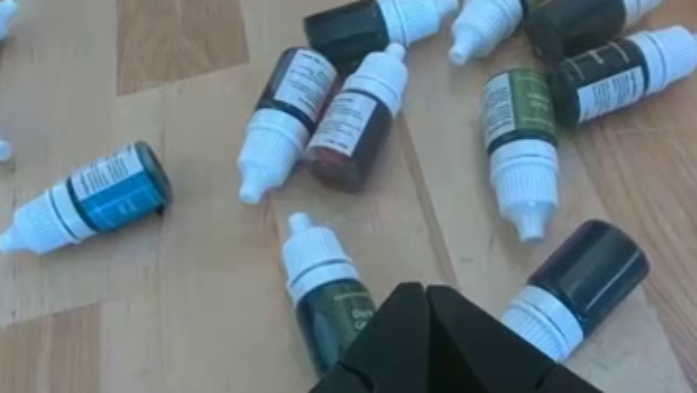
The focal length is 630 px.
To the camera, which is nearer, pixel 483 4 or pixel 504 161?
pixel 504 161

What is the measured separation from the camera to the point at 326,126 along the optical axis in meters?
0.17

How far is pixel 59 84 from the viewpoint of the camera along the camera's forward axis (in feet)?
0.72

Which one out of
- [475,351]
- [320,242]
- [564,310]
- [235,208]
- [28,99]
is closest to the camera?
[475,351]

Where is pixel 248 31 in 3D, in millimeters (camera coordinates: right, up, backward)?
(-34, 57, -220)

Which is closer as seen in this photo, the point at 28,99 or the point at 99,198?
the point at 99,198

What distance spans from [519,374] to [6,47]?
0.23m

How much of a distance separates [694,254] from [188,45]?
0.17 meters

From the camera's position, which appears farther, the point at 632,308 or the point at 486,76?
the point at 486,76

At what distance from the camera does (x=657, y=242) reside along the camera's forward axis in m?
0.16

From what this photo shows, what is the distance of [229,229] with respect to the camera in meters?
0.18

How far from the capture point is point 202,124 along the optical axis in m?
0.20

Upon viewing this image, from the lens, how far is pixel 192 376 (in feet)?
0.53

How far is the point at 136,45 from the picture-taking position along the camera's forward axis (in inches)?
8.84

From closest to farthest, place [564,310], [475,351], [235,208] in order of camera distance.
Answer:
[475,351] < [564,310] < [235,208]

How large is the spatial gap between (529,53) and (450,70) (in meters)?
0.03

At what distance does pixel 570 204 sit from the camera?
6.64 inches

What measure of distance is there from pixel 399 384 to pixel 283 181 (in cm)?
11.8

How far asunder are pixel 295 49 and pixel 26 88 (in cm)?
10.3

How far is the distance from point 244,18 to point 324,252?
0.353ft

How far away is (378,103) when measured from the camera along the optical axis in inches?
6.93

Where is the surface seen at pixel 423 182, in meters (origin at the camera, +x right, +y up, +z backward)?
(0.021, 0.004, -0.179)

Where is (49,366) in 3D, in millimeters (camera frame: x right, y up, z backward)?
(-79, -45, -167)
